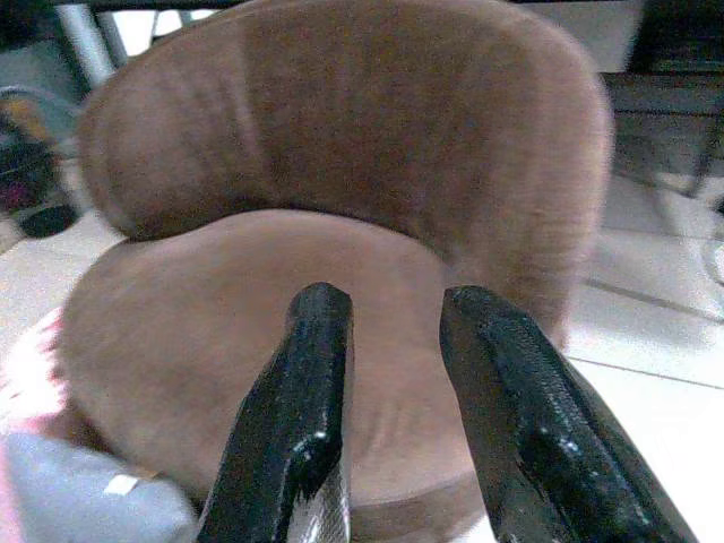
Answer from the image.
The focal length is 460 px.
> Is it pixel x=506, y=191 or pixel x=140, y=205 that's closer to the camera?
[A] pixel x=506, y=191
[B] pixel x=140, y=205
[A]
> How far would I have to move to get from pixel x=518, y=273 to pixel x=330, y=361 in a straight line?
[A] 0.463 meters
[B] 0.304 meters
[A]
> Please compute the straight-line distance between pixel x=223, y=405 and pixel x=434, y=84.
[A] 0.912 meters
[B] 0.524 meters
[B]
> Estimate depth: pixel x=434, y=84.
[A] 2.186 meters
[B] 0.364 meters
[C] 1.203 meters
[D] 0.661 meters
[D]
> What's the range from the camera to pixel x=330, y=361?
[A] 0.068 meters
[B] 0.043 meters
[A]
